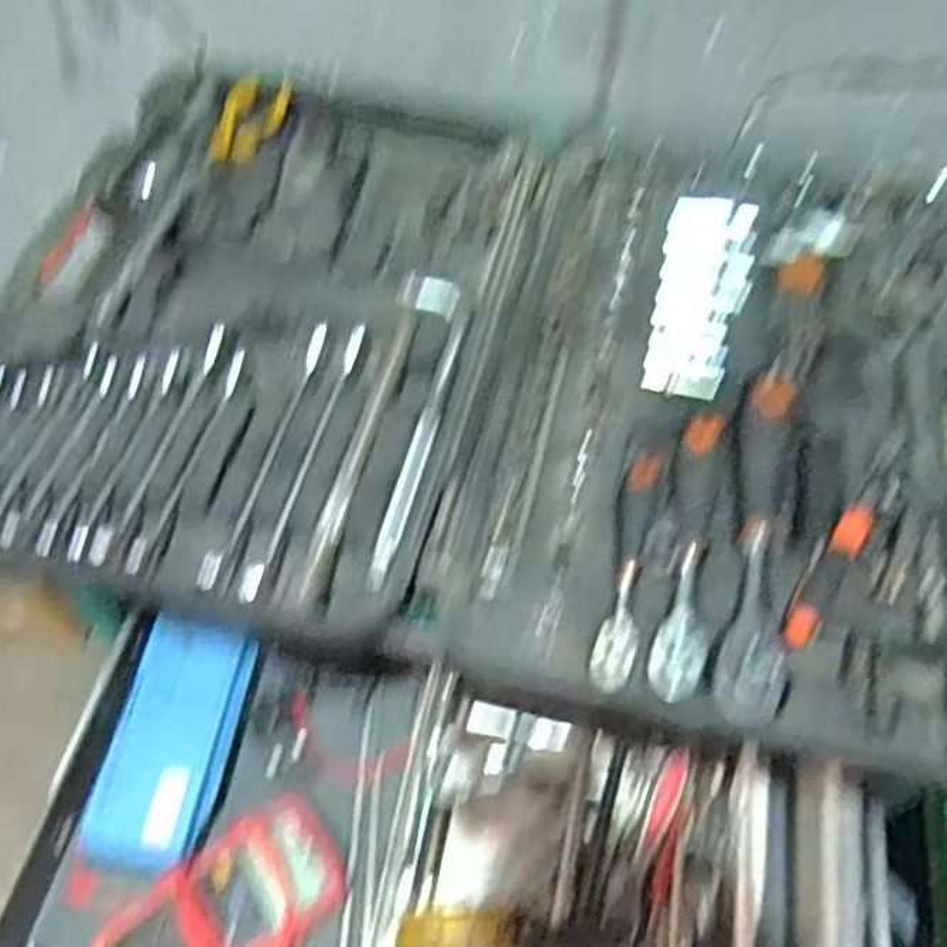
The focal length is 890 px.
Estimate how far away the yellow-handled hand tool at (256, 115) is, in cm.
77.3
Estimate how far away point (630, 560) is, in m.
0.531
